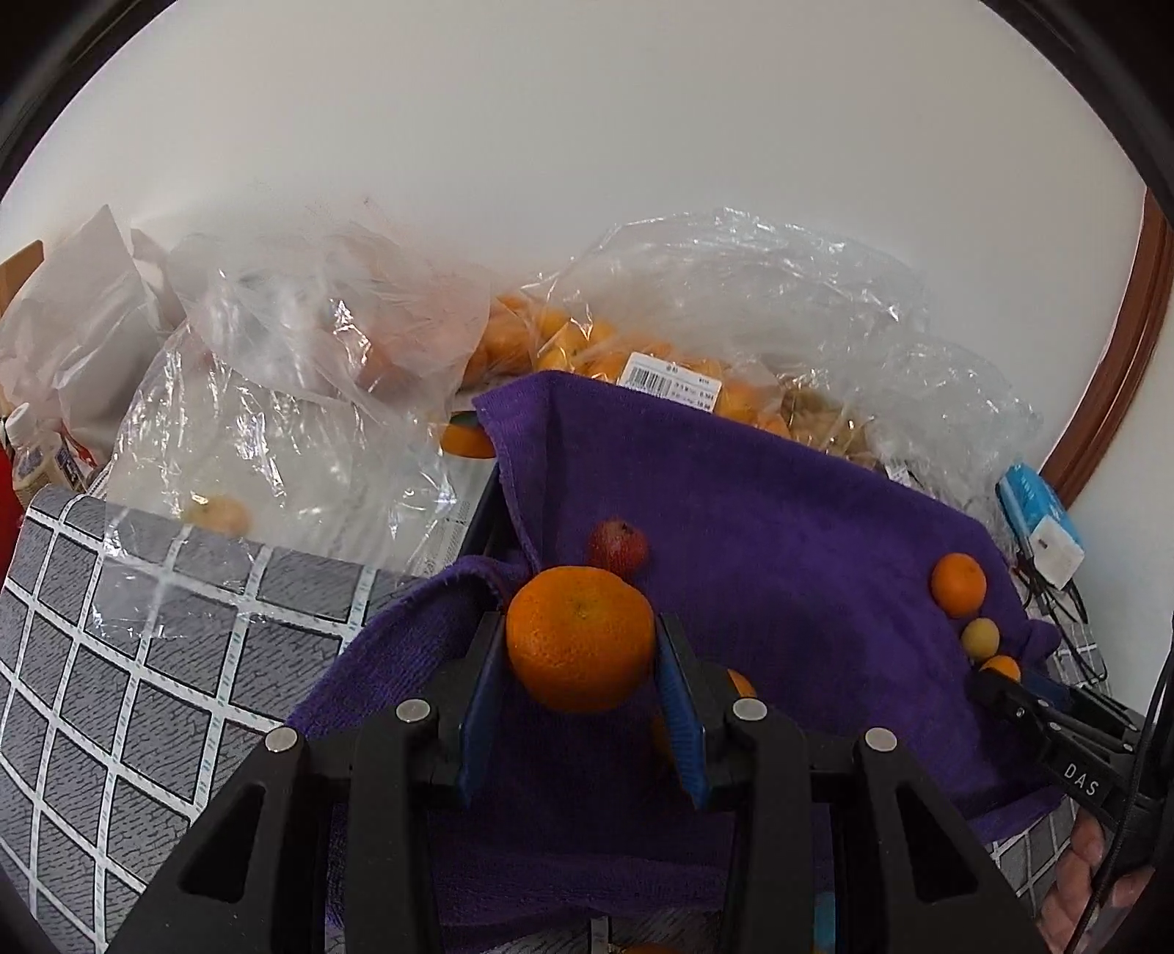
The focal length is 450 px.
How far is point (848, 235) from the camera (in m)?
0.262
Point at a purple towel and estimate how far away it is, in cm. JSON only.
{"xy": [792, 561], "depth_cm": 20.3}
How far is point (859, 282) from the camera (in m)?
0.207
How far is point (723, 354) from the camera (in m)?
0.273
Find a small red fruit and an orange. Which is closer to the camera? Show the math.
Small red fruit: at (617, 548), depth ≈ 16.4 cm
Orange: at (580, 630), depth ≈ 10.0 cm
Comparison: 10.0 < 16.4
Closer: orange
